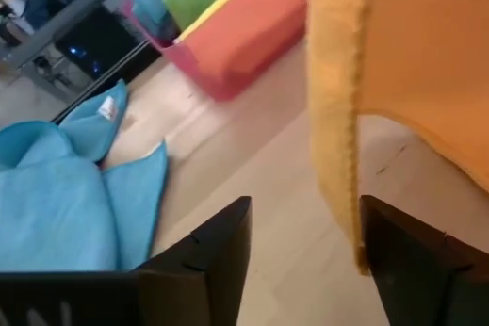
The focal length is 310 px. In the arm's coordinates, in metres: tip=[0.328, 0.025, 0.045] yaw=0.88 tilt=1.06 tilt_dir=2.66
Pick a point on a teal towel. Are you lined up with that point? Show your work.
Teal towel: pixel (49, 188)
Where the gripper would land if lowered vertically: (333, 262)
Offset right in the image ≈ -0.230 m
Offset up in the image ≈ 0.087 m
Image right, in the arm's axes = (cos(yaw), sin(yaw)) = (cos(0.88), sin(0.88)) = (0.637, 0.771)
Image up, in the arm's axes = (-sin(yaw), cos(yaw)) = (-0.771, 0.637)
Move = offset right × image right + offset up × image up = -0.230 × (0.637, 0.771) + 0.087 × (-0.771, 0.637) = (-0.214, -0.122) m
Target = tip + move = (0.328, 0.025) + (-0.214, -0.122) = (0.114, -0.097) m
Length of the move = √((-0.214)² + (-0.122)²) = 0.246 m
Lined up (within 0.02 m)? 0.246 ≥ 0.02, so no
